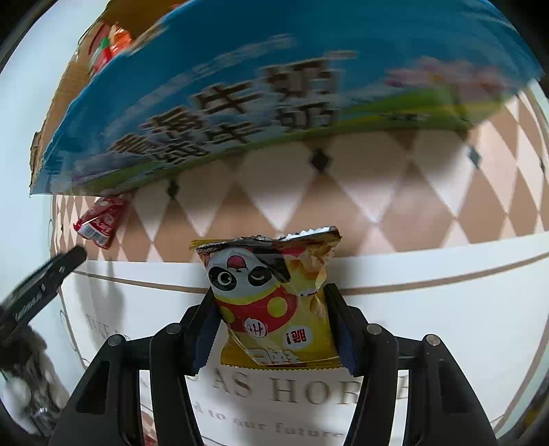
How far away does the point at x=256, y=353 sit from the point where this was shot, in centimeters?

Its depth is about 9.1 cm.

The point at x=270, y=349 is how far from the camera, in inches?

Its depth is about 3.5 in.

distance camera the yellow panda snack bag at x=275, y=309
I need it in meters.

It's roughly 0.085 m from the lens.

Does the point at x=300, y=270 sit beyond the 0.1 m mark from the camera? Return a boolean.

False

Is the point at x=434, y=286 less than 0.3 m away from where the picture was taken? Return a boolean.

True

